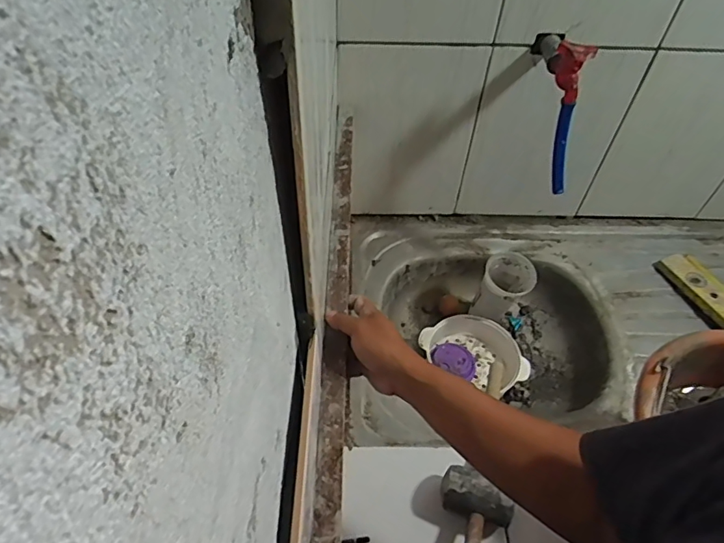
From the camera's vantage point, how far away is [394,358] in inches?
19.66

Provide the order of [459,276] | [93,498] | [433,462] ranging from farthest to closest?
[459,276] > [433,462] > [93,498]

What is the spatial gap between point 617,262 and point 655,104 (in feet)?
0.98

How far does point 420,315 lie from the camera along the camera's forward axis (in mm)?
1029

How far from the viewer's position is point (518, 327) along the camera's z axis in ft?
3.36

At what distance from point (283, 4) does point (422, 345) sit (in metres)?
0.76

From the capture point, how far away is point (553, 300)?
100.3cm

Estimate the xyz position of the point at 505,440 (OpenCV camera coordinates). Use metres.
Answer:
(0.131, 0.154, 0.458)

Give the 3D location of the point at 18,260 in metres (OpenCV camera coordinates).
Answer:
(-0.048, -0.002, 0.070)

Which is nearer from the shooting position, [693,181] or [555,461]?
[555,461]

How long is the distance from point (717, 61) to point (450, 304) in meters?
0.60

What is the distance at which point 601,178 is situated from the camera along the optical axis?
1106 mm

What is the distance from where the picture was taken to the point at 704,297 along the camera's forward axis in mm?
918

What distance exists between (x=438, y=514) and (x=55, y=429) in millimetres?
676

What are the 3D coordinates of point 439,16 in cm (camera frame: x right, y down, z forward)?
(11.1, -36.6, 71.8)

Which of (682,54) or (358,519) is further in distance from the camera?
(682,54)

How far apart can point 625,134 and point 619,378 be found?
487 millimetres

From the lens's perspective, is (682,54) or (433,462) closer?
(433,462)

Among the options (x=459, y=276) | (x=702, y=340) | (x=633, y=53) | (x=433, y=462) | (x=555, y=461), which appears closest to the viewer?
(x=555, y=461)

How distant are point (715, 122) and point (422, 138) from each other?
56.1 cm

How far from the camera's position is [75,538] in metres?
0.09

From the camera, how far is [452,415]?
478 millimetres

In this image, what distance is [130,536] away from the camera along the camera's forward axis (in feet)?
0.35
